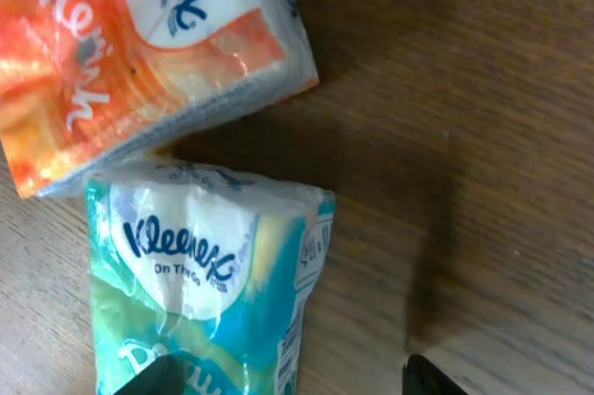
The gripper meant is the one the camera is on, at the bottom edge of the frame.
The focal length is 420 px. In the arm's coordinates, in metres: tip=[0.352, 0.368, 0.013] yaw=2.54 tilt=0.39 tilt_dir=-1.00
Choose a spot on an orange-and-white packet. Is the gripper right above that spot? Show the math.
Orange-and-white packet: pixel (111, 74)
Going straight down, the gripper lands at: (283, 378)
Error right in the image ≈ -0.036 m
Error up in the image ≈ 0.066 m
Image right, in the arm's axes = (cos(yaw), sin(yaw)) = (cos(2.54), sin(2.54)) = (-0.824, 0.566)
Image up, in the arm's axes = (-sin(yaw), cos(yaw)) = (-0.566, -0.824)
Move = error right · image right + error up · image up = -0.036 · (-0.824, 0.566) + 0.066 · (-0.566, -0.824) = (-0.008, -0.075) m
New position = tip + move = (0.352, 0.368) + (-0.008, -0.075) = (0.344, 0.293) m
Distance to move = √((-0.008)² + (-0.075)²) = 0.075 m
Lined up (within 0.02 m)? 0.075 ≥ 0.02, so no
